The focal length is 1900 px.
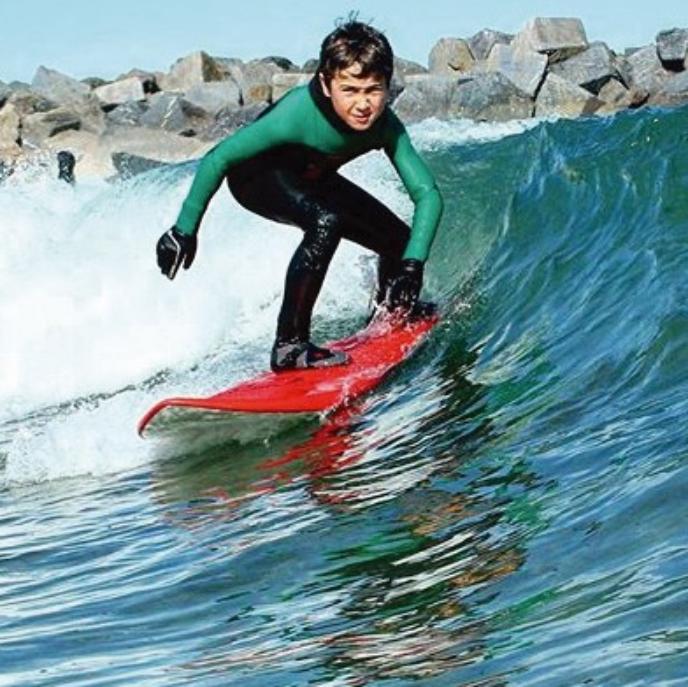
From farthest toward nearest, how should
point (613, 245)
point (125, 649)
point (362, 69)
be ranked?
point (613, 245), point (362, 69), point (125, 649)

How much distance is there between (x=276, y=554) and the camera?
5.82 meters

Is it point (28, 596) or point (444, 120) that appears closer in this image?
point (28, 596)

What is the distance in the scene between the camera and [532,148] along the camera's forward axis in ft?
39.5

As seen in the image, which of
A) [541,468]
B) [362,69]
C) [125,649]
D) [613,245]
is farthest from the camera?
[613,245]

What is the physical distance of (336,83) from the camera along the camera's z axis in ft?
24.3

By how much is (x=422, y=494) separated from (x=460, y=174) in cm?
632

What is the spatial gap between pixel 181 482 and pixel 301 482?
618 millimetres

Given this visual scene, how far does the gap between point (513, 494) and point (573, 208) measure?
447cm

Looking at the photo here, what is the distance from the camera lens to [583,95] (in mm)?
24989

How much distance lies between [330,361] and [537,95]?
17.8 metres

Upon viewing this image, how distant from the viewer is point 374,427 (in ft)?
24.7

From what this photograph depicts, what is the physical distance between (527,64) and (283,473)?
19.4m

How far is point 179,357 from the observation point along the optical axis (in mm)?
10909

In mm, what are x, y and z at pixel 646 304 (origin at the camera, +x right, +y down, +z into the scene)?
(1265, -161, 7913)

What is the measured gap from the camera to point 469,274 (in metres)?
10.2

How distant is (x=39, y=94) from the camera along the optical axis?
2757 cm

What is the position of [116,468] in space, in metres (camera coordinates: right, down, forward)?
(-0.92, 0.51, 7.73)

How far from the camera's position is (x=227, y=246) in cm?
1170

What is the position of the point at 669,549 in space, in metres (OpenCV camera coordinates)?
(0.82, 0.52, 4.80)

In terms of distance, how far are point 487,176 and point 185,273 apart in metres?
2.03

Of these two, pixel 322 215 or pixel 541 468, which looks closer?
pixel 541 468

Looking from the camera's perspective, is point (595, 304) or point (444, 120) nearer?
point (595, 304)
